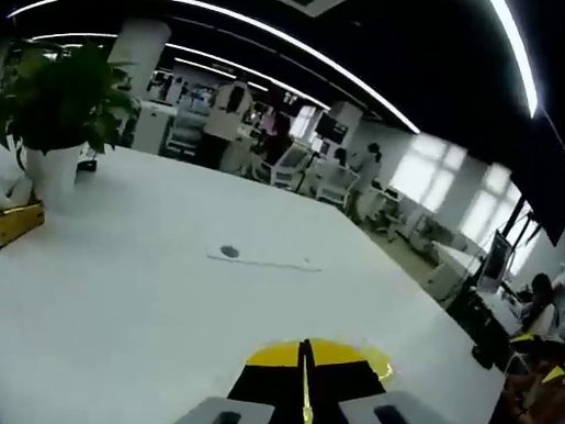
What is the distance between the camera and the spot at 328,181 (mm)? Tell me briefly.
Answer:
3133 mm or so.
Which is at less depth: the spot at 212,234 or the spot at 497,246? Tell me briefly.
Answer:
Looks like the spot at 212,234.
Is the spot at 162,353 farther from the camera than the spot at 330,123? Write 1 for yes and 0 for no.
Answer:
0
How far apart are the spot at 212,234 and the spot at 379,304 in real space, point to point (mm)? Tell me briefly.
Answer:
Around 441 mm.
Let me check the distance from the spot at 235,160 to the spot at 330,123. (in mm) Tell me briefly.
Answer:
Somewhere around 1656 mm.
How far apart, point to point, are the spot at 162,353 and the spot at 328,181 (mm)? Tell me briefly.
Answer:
Close to 3073 mm.
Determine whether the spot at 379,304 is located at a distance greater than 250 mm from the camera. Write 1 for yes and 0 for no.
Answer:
1
